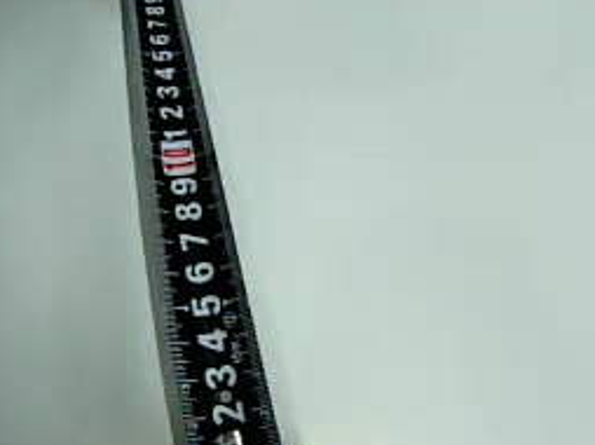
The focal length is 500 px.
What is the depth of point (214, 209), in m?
0.15
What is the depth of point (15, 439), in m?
0.13
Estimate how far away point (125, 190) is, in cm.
16.7
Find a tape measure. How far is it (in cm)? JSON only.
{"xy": [204, 326], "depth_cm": 13.5}
